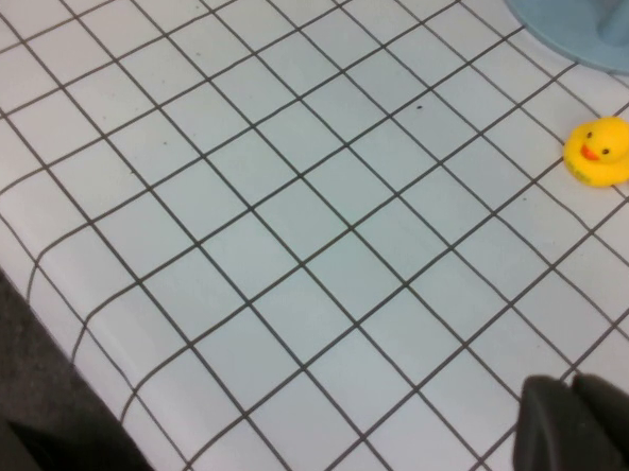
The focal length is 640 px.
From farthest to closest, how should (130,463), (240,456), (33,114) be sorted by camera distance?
(130,463)
(33,114)
(240,456)

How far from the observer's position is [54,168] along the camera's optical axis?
399 mm

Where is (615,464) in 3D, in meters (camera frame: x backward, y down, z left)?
(-0.083, 0.029, -0.038)

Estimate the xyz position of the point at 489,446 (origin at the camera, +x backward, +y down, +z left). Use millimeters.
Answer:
(-354, 116, -95)

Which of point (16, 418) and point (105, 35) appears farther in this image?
point (16, 418)

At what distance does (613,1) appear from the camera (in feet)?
1.73

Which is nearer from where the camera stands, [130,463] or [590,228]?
[590,228]

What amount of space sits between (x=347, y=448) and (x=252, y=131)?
0.697 ft

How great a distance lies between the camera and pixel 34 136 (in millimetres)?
407

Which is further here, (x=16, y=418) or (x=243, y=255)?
(x=16, y=418)

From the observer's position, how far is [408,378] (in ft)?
1.20

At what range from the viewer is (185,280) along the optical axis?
14.78 inches

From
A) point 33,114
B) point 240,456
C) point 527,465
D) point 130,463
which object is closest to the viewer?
point 527,465

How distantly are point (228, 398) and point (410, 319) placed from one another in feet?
0.38

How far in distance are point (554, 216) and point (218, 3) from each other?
28.4cm

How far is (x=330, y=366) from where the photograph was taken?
0.36 meters

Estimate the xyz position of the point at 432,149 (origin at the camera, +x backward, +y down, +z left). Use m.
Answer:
(-0.443, -0.059, -0.081)

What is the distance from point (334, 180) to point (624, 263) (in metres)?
0.19

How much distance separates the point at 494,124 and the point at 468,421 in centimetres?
21.3

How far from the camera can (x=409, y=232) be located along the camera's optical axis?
0.41 meters

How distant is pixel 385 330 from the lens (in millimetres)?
377

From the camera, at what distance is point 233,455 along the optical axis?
1.102 ft

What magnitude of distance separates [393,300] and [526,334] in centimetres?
8.1
